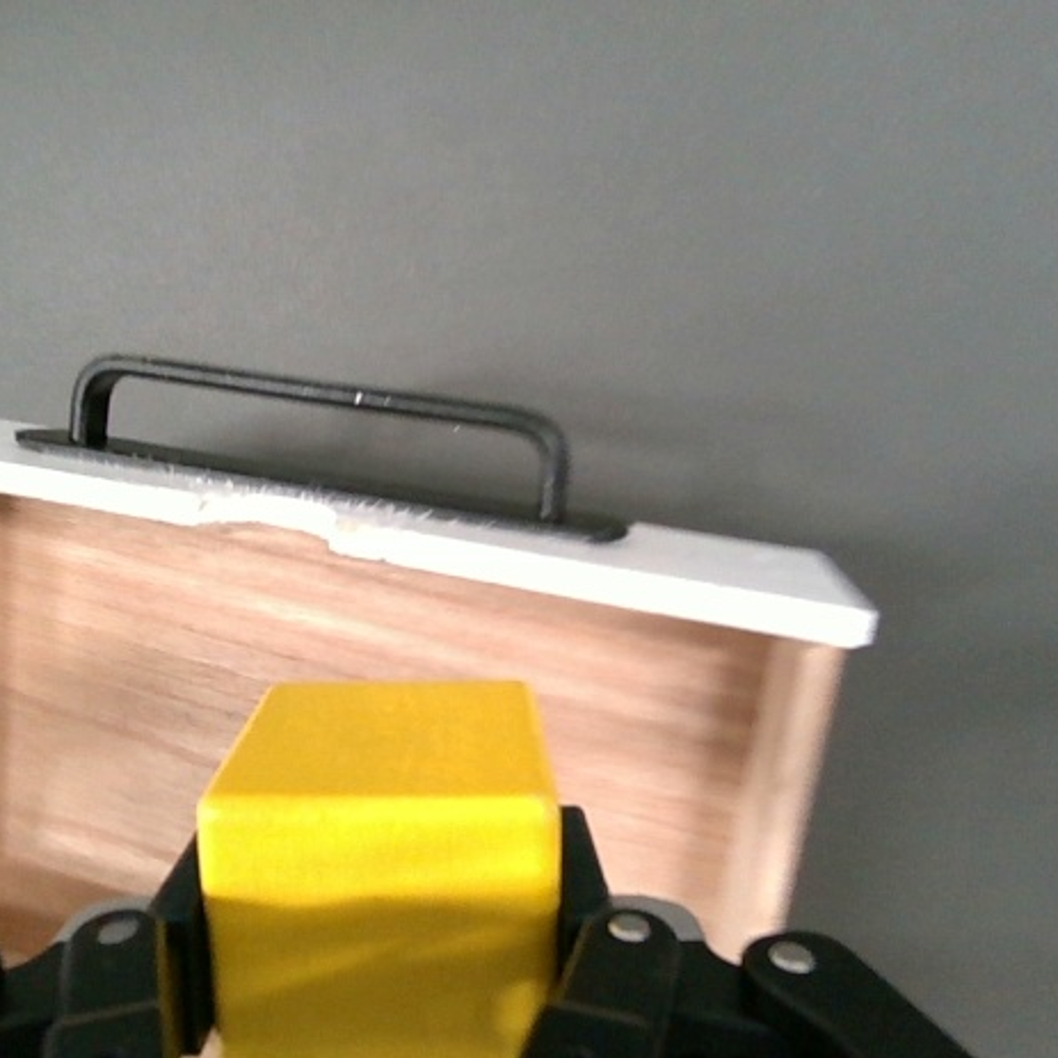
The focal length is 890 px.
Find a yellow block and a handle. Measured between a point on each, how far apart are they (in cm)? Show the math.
Yellow block: at (380, 828), depth: about 11.5 cm
Handle: at (97, 382), depth: about 31.7 cm
Difference in the image plane: about 15.0 cm
Depth difference = 31.7 - 11.5 = 20.2 cm
Straight-line distance = sqrt(difference in the image plane^2 + depth difference^2) = sqrt(15.0^2 + 20.2^2) = 25.2 cm
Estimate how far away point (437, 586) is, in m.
0.313
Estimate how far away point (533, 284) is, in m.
0.381
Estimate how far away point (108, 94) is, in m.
0.402
